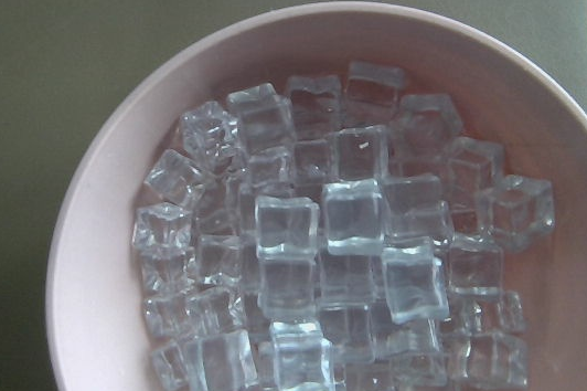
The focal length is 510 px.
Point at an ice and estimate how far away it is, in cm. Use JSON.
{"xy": [514, 211], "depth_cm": 20.6}
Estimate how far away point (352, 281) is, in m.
0.21
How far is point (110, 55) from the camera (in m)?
0.27
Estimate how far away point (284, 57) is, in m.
0.20
